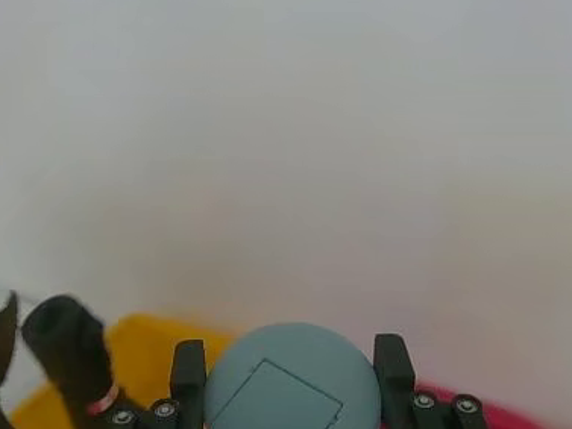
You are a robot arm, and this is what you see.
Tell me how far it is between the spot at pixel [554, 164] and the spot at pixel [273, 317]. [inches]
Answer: 10.0in.
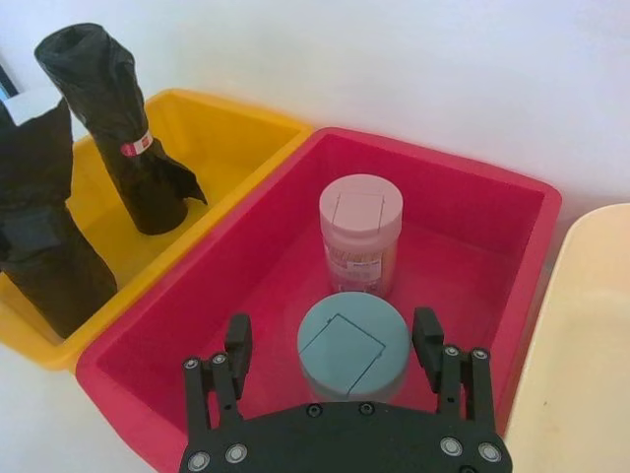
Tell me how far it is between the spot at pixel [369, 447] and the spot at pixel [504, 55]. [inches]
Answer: 9.1in.
